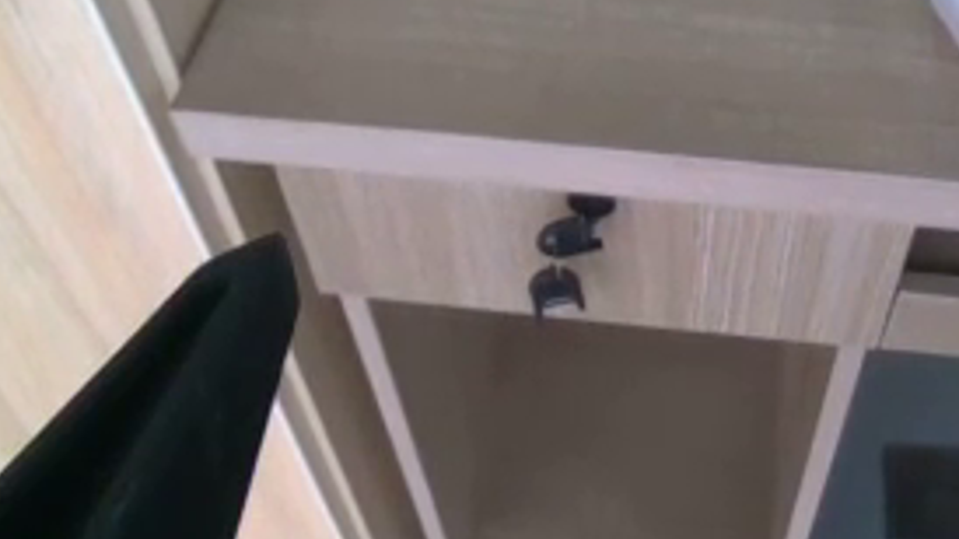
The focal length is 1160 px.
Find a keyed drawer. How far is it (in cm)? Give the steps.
Pixel: (712, 271)
Opposite edges: (300, 228), (889, 287)
Size in the image = sqrt((889 - 300)^2 + (287 - 228)^2) = 592 px
Actual size ≈ 28.2 cm
Distance = focal length * actual size / size in the image = 1160 * 28.2 / 592 = 55.3 cm
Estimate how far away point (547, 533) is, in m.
0.962
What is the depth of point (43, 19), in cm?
45.2
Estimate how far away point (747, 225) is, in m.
0.518
